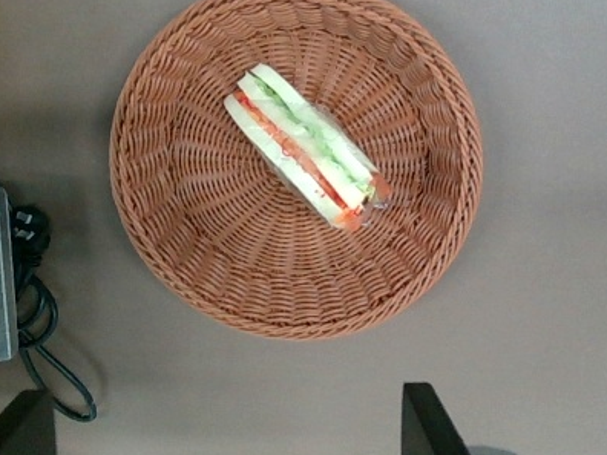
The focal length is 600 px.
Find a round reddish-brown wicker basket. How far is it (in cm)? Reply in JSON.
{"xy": [204, 242], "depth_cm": 53.2}
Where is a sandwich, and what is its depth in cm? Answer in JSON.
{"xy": [304, 147], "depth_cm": 42.0}
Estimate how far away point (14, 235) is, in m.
0.51
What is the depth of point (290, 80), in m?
0.49
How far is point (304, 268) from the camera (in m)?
0.54
